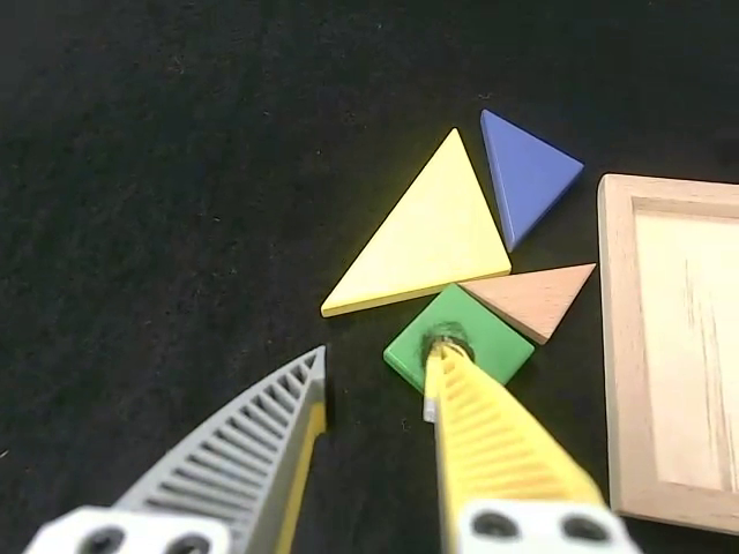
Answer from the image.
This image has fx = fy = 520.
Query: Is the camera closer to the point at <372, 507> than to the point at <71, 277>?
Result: Yes
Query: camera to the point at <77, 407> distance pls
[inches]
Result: 6.9 in
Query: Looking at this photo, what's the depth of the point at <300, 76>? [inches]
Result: 9.4 in
